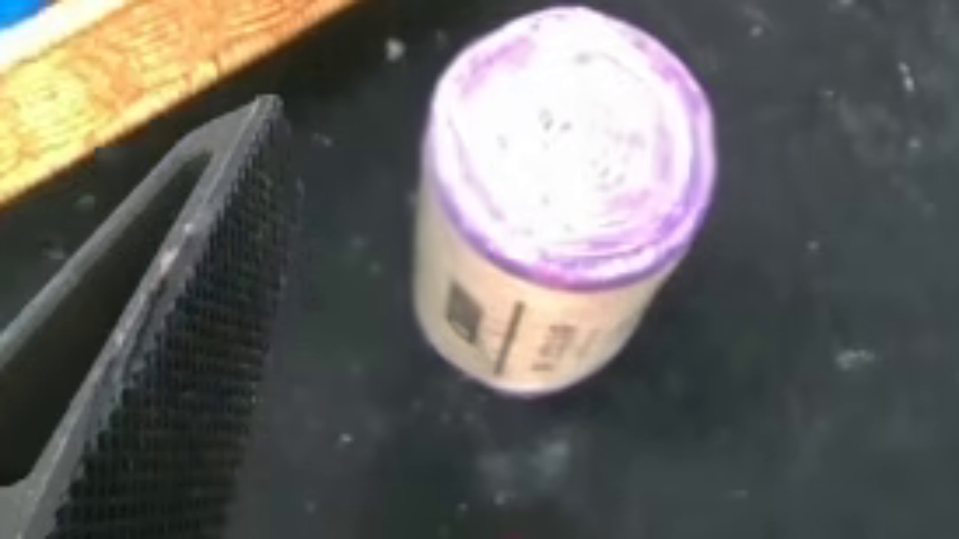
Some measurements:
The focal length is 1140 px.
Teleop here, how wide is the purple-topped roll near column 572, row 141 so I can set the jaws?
60 millimeters
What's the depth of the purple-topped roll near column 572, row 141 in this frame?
237 millimeters
